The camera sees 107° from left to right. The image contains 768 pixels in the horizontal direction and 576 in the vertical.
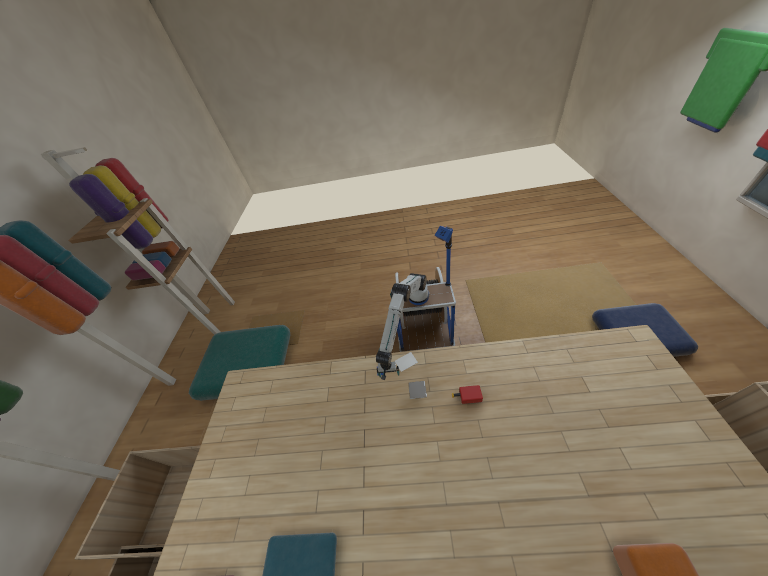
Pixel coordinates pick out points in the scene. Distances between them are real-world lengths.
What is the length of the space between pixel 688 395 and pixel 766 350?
1.77 metres

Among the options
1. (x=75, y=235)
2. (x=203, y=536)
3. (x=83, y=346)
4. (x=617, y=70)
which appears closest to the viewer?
(x=203, y=536)

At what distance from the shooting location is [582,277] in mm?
3276

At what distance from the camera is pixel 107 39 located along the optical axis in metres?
3.29

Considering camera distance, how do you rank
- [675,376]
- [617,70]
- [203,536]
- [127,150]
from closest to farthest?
[203,536] → [675,376] → [127,150] → [617,70]

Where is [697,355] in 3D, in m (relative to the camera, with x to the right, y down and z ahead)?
(2.783, 0.599, 2.523)

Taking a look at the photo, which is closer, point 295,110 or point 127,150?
point 127,150

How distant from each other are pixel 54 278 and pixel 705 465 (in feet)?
13.41

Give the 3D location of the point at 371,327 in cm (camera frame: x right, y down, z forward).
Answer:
(-14.4, 45.6, 327.9)

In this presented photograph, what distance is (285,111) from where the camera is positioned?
501.7 centimetres

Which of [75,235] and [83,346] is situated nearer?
[75,235]

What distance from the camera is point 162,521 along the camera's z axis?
7.511 ft

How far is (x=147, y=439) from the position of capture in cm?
279.1

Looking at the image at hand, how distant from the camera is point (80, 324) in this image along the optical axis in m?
2.13

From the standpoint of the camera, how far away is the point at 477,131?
536.5 cm

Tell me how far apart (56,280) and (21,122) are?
160.3cm

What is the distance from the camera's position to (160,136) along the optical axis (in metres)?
3.86

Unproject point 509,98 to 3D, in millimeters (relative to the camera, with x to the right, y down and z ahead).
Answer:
(2202, -3325, 4988)

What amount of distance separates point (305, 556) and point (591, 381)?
1865mm

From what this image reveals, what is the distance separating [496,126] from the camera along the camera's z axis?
5313 mm

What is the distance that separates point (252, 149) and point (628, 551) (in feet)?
21.98

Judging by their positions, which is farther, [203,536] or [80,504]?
[80,504]

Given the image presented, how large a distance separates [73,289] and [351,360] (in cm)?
212.9
